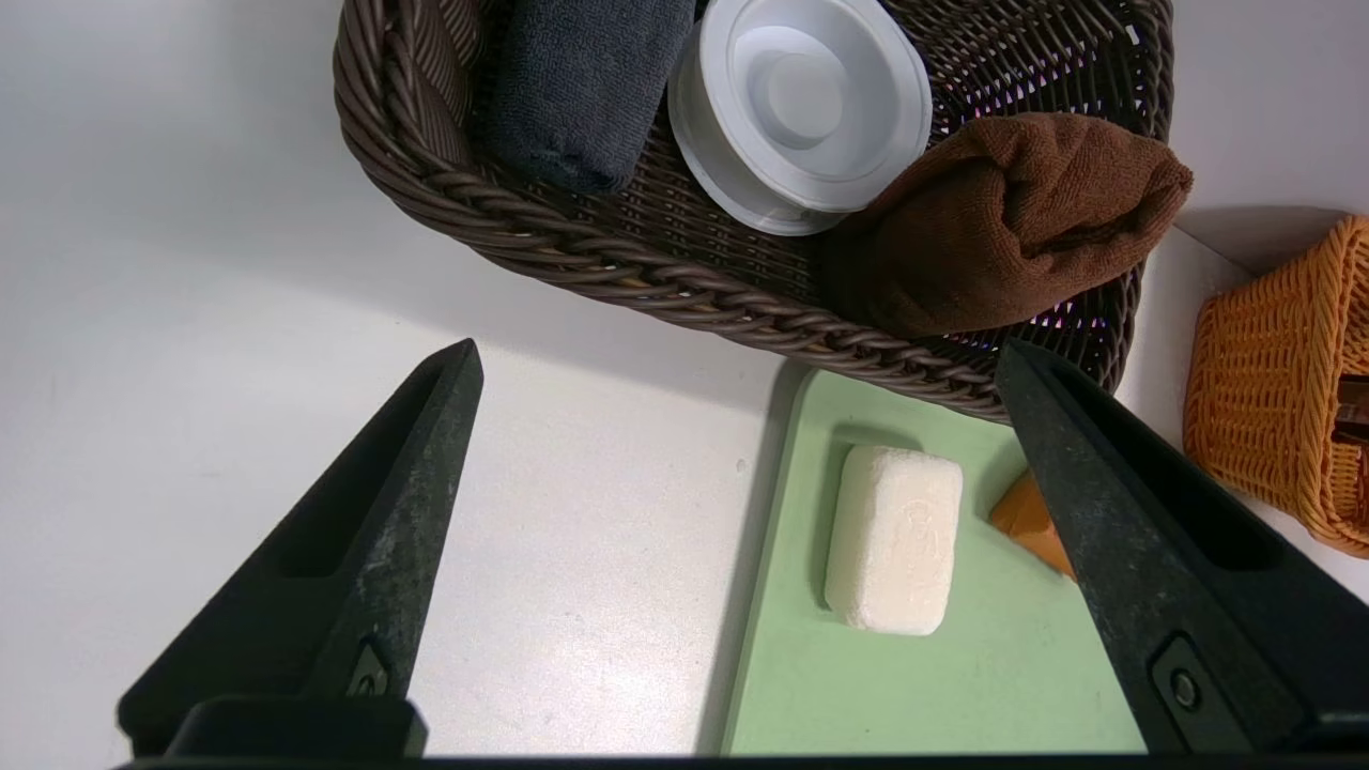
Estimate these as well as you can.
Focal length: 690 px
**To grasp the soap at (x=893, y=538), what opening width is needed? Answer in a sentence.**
The real width of the soap at (x=893, y=538) is roughly 0.061m.

